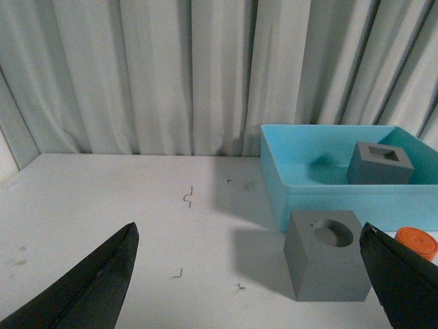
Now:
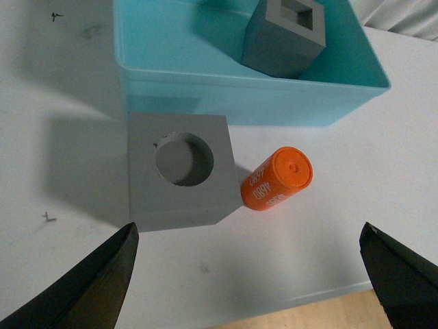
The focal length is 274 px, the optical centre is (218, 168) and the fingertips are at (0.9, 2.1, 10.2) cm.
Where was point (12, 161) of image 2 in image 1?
[216, 253]
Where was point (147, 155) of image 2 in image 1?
[308, 230]
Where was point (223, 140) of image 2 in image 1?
[355, 223]
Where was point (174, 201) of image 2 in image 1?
[334, 254]
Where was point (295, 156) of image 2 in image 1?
[415, 232]
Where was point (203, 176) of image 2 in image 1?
[348, 243]
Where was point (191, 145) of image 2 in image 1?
[333, 230]
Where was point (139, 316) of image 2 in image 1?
out of view
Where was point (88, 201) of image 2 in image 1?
[263, 278]
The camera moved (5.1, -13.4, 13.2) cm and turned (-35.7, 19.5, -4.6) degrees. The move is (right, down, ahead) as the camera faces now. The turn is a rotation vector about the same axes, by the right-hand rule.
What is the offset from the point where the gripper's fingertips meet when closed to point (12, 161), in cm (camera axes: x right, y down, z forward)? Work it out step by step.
In image 1: (216, 253)
Lens distortion: small
Corrected for the turn = (216, 253) rotated by (35.7, -19.5, 4.6) degrees = (115, 70)
Parallax in x = 115 - 12 = 103 px
Pixels from centre = 115 - 218 = -103 px
Depth = (focal length * move right - pixels from centre * move ahead) / parallax = (274 * 5.1 - (-103) * 13.2) / 103 = (1397.4 - (-1359.6)) / 103 = 2757 / 103 = 26.8 cm
Right of the camera ~ -20.4 cm
Down from the camera ~ -0.7 cm
From the fingertips = (right, down, depth) - fingertips = (-20.4, -0.7, 26.8) - (0.9, 2.1, 10.2) = (-21.3, -2.8, 16.6) cm
Between the fingers? no
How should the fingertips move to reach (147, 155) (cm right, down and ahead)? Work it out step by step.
In image 1: (308, 230)
Lens distortion: small
Corrected for the turn = (308, 230) rotated by (35.7, -19.5, 4.6) degrees = (213, 55)
Parallax in y = 55 - 155 = -100 px
Pixels from centre = 55 - 168 = -113 px
Depth = (focal length * move down - pixels from centre * move ahead) / parallax = (274 * (-13.4) - (-113) * 13.2) / (-100) = (-3671.6 - (-1491.6)) / (-100) = -2180 / (-100) = 21.8 cm
Right of the camera = (x - centre x) * depth / focal length = (147 - 218) * 21.8 / 274 = -5.6 cm
Down from the camera = (y - centre y) * depth / focal length = (155 - 168) * 21.8 / 274 = -1.0 cm
From the fingertips = (right, down, depth) - fingertips = (-5.6, -1.0, 21.8) - (0.9, 2.1, 10.2) = (-6.5, -3.1, 11.6) cm
Between the fingers? no
